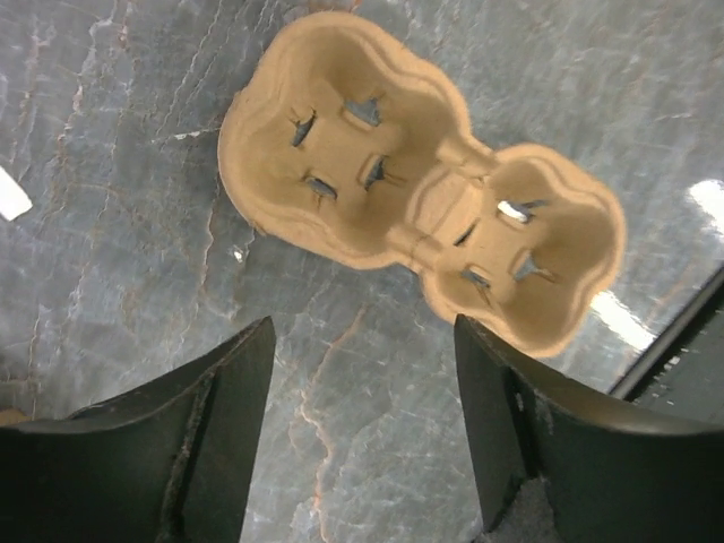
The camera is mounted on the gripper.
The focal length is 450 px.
What's the camera depth reading for pixel (539, 44) (cm)?
Roughly 25.2cm.
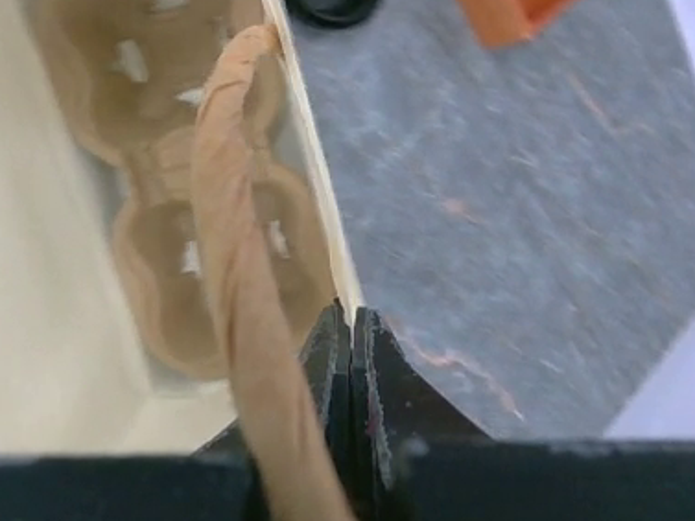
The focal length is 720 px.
What's the camera depth reading for pixel (618, 367) (cm)?
Roughly 65.0cm.
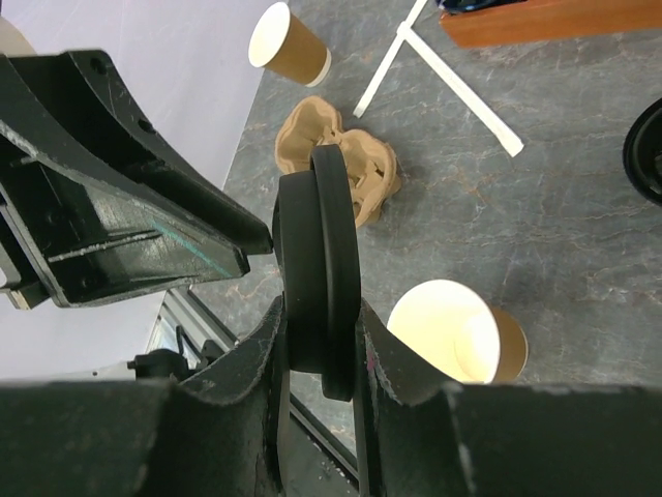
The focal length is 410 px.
What's the camera depth reading for pixel (647, 176) (cm)?
Roughly 27.3cm.
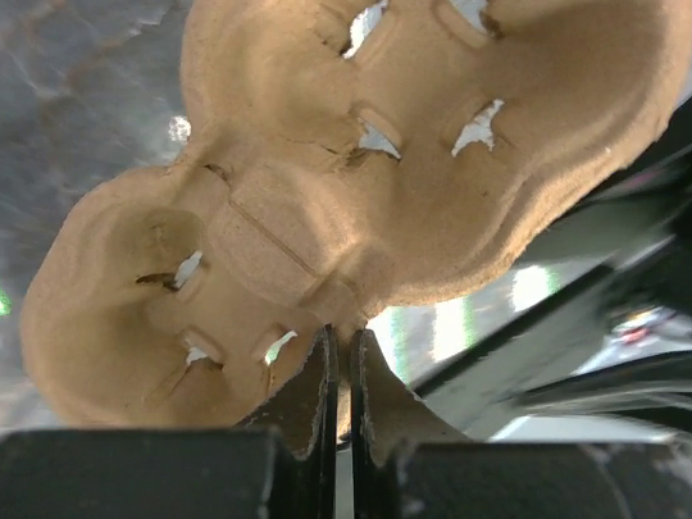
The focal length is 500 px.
What's the camera depth reading for pixel (631, 410) (cm)?
Roughly 16.6cm.
